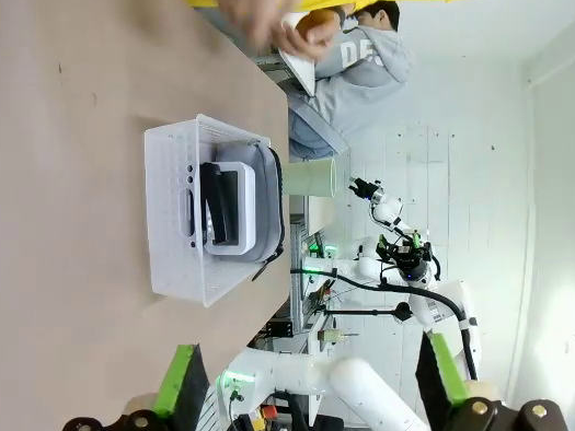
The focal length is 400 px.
Operator: Looking at this photo, what's the depth of the surface at x=549, y=196 (feet)?
Robot: 9.1
Operator: Camera distance of the surface at x=294, y=303 (feet)?
Robot: 7.2
Operator: What's the range from the camera to the surface at x=341, y=294 (feet)?
Robot: 10.7
